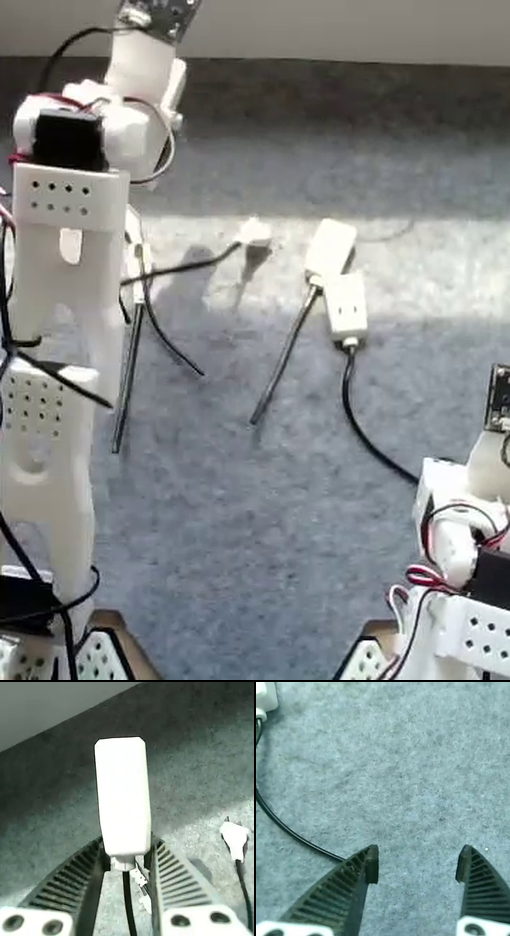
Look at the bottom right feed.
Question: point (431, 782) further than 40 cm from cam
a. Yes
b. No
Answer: b

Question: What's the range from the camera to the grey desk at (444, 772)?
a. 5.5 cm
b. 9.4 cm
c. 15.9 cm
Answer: c

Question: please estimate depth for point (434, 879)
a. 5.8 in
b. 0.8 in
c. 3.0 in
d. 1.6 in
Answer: a

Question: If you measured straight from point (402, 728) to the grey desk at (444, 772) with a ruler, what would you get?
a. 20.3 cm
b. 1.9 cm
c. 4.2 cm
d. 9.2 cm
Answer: c

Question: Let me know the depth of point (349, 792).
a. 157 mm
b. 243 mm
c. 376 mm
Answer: a

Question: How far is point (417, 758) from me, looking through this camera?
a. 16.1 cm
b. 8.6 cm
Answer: a

